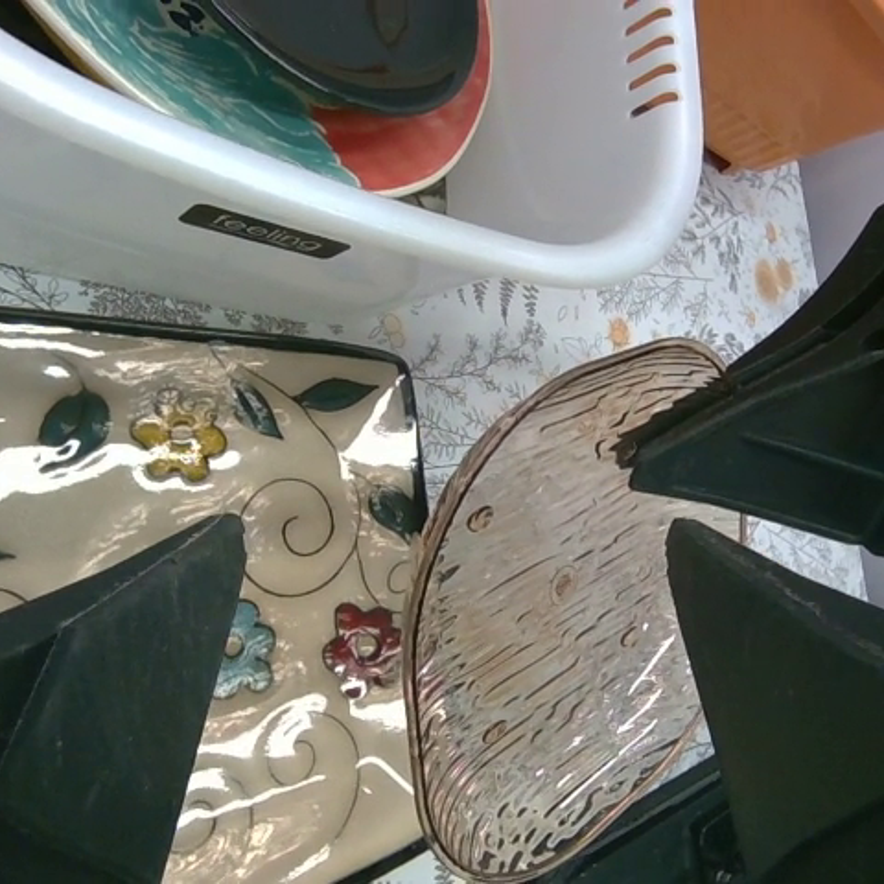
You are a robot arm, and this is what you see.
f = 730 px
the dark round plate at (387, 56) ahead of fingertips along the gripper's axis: 183 mm
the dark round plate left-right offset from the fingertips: left 25 mm
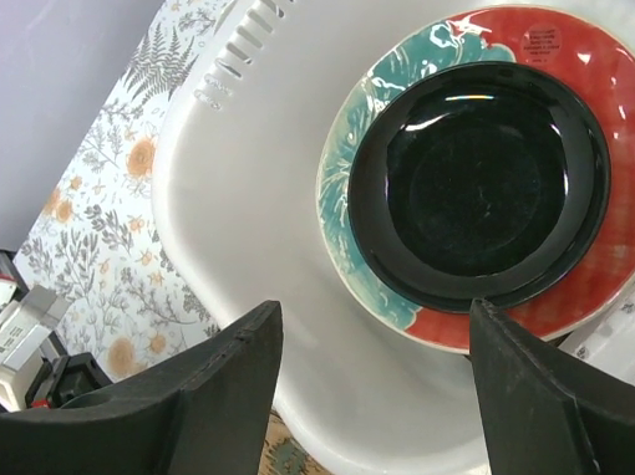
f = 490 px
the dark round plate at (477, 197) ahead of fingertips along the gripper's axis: 127 mm
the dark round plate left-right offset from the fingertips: right 58 mm
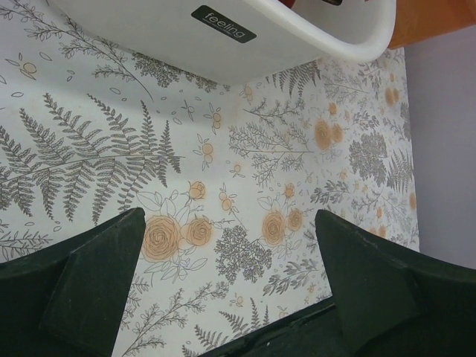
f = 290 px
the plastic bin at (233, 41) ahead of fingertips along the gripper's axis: 128 mm
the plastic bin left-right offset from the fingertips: right 2 mm
